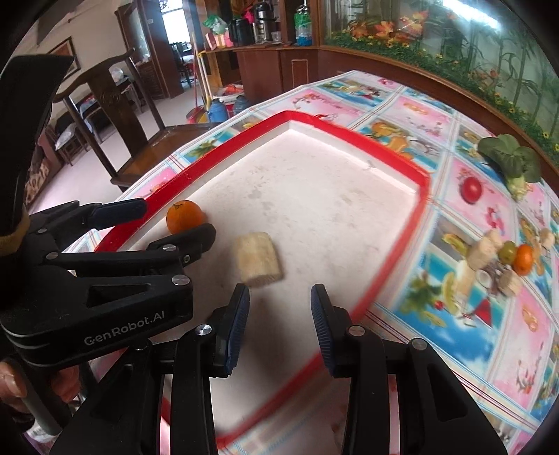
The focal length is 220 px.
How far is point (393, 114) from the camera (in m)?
0.29
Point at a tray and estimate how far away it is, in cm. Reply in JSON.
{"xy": [338, 203], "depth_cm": 19.0}
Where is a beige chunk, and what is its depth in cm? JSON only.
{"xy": [255, 253], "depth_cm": 14.2}
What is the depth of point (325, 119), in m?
0.28
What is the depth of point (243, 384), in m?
0.12
